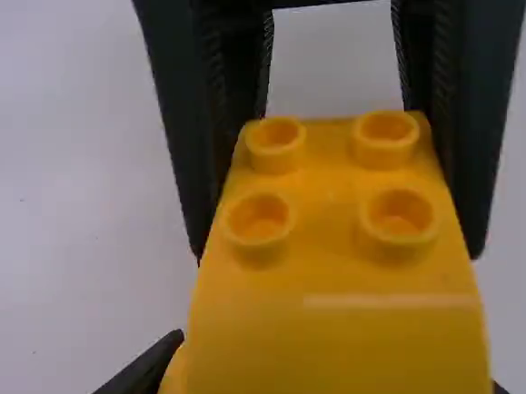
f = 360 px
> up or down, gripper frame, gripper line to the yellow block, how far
46 millimetres up
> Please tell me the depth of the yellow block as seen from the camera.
around 40 millimetres
